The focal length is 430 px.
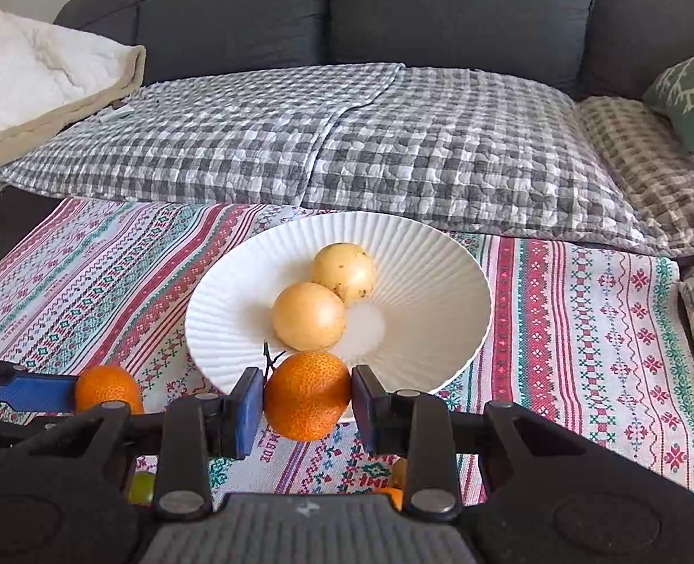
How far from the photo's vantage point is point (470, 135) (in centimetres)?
45.0

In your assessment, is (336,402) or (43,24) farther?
(43,24)

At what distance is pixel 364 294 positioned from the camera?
317mm

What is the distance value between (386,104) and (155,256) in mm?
394

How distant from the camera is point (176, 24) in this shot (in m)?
0.92

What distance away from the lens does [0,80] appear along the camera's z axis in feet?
2.67

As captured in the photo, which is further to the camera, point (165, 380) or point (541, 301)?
point (541, 301)

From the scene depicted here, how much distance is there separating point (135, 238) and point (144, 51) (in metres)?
0.81

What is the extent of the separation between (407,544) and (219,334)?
0.26 metres

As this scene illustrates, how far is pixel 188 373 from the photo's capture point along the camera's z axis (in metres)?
0.29

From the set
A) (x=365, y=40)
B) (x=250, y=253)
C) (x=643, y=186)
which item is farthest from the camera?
(x=365, y=40)

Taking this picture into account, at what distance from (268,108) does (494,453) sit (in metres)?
0.59

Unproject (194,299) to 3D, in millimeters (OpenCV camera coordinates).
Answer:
(-111, 13, 298)

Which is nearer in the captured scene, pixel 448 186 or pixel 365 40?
pixel 448 186

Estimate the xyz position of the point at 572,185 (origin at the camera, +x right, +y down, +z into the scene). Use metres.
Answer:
(0.225, -0.093, 0.373)

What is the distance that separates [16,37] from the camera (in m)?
0.91

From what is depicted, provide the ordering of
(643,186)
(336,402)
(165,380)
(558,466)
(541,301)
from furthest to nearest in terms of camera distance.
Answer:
(643,186), (541,301), (165,380), (336,402), (558,466)

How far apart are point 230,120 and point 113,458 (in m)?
0.55

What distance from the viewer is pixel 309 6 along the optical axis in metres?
0.84

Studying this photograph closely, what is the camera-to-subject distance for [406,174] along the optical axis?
426mm

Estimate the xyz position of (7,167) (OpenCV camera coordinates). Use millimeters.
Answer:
(-765, -262, 718)

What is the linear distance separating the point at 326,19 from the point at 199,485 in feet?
3.37

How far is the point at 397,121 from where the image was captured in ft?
1.64
